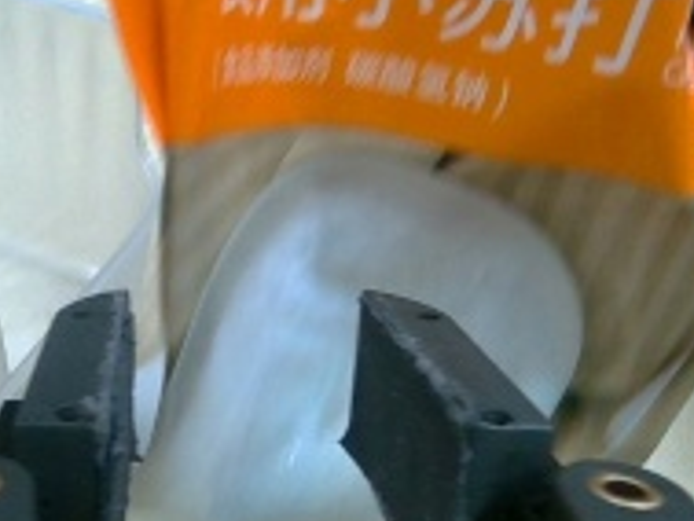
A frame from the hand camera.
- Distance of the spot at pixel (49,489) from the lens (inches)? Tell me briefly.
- Somewhere near 2.8 in.
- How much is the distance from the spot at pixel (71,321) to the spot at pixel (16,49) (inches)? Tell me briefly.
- About 6.5 in.
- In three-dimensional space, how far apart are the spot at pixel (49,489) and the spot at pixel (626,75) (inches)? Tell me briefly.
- They're about 3.8 in apart.
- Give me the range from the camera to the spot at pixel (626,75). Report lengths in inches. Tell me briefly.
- It's 4.9 in away.
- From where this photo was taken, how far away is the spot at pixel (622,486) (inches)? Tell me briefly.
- Roughly 3.0 in from the viewpoint.
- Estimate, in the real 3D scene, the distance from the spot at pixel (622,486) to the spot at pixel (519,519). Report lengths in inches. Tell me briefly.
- approx 0.4 in
